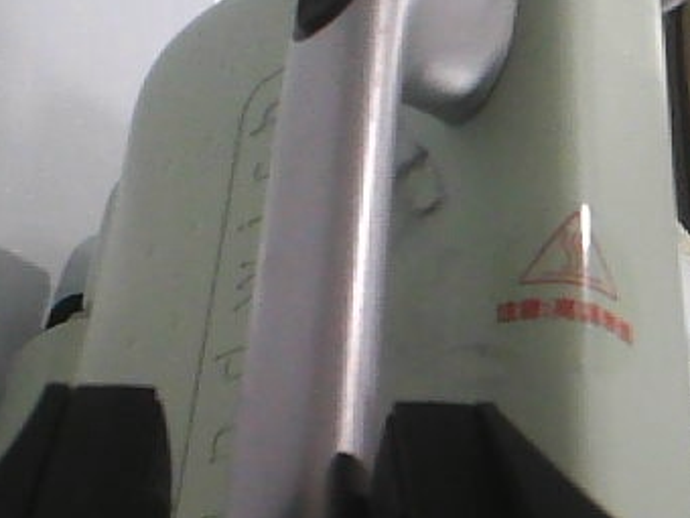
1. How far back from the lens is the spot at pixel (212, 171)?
It's about 0.247 meters away.
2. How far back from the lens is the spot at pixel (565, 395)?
It's about 0.155 meters away.
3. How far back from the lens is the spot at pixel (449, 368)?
It's about 0.168 meters away.
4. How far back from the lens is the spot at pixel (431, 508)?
It's about 0.097 meters away.
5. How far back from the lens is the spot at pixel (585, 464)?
It's about 0.149 meters away.
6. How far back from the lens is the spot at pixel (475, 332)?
It's about 0.168 meters away.
